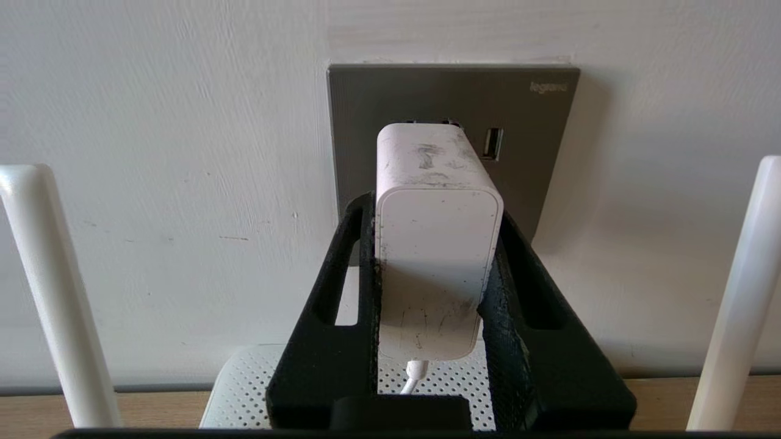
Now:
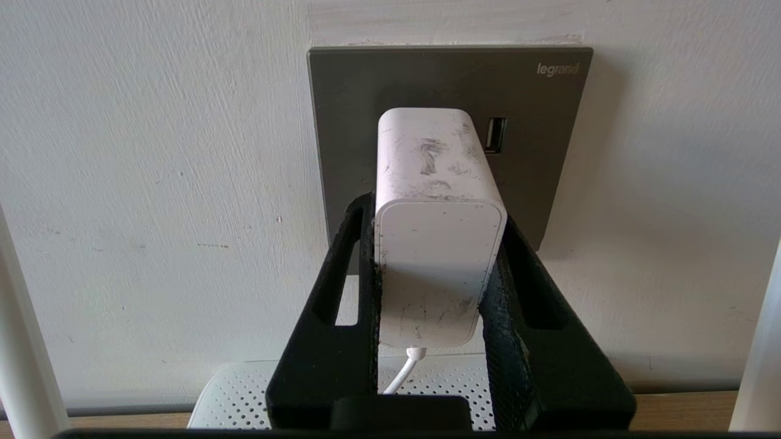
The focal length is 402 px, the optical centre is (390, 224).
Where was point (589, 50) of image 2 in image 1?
[577, 70]
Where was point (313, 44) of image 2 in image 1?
[332, 61]
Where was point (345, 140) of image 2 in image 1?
[358, 146]
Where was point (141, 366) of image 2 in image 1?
[164, 348]
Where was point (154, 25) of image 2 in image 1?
[189, 42]
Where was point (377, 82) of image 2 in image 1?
[388, 96]
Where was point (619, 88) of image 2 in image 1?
[604, 103]
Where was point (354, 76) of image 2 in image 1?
[368, 91]
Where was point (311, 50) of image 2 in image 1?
[330, 67]
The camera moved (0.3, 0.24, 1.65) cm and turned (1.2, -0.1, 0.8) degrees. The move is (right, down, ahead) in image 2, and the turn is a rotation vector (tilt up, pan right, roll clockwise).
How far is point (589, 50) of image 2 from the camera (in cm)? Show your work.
Match in image 1: (577, 70)
Lens distortion: small
Corrected for the turn = (577, 70) rotated by (-1.2, 0.1, -0.8) degrees = (574, 77)
Parallax in y = 77 - 50 = 27 px
Pixels from centre = 77 - 224 = -147 px
Depth = (focal length × move down - pixels from centre × move ahead) / parallax = (402 × 0.24 - (-147) × 1.65) / 27 = (96.48 - (-242.55)) / 27 = 339.03 / 27 = 12.6 cm
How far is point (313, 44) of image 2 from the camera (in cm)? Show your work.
Match in image 1: (332, 61)
Lens distortion: small
Corrected for the turn = (332, 61) rotated by (-1.2, 0.1, -0.8) degrees = (331, 72)
Parallax in y = 72 - 44 = 28 px
Pixels from centre = 72 - 224 = -152 px
Depth = (focal length × move down - pixels from centre × move ahead) / parallax = (402 × 0.24 - (-152) × 1.65) / 28 = (96.48 - (-250.8)) / 28 = 347.28 / 28 = 12.4 cm
